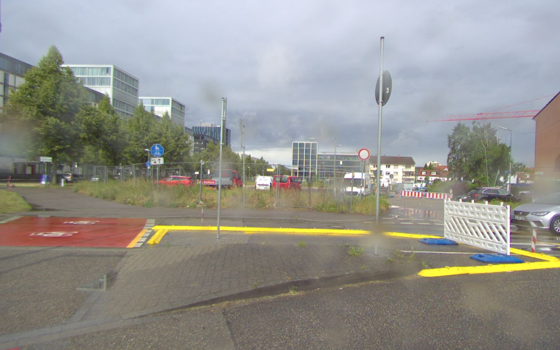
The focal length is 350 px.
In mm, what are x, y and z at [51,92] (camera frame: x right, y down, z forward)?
(-23440, -8116, 37123)

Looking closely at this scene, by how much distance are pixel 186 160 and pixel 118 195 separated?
62.1m

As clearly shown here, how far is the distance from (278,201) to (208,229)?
658 centimetres

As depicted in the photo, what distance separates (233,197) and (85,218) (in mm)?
6607

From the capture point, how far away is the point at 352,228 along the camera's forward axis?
33.6ft

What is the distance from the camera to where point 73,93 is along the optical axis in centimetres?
3911

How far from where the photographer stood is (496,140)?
203 ft

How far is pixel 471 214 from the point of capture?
7919 mm

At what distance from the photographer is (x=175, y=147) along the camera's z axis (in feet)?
221

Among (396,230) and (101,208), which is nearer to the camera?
(396,230)

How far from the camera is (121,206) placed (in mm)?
14395

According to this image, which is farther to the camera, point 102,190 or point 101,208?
point 102,190

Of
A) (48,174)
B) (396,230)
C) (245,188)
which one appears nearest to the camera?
(396,230)

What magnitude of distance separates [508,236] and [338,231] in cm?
424

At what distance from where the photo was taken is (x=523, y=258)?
752cm

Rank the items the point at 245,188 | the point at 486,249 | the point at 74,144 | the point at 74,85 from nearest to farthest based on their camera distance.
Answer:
1. the point at 486,249
2. the point at 245,188
3. the point at 74,144
4. the point at 74,85

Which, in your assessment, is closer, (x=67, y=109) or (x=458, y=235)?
(x=458, y=235)

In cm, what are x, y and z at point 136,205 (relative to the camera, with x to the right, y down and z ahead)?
(-657, 132, 1633)

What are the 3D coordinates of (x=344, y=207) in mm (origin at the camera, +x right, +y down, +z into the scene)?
(3045, 1458, 16461)

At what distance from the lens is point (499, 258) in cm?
682

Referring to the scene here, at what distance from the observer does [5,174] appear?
562 cm

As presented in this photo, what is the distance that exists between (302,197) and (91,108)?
3326 centimetres

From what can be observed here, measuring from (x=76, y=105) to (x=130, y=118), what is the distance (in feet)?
69.3
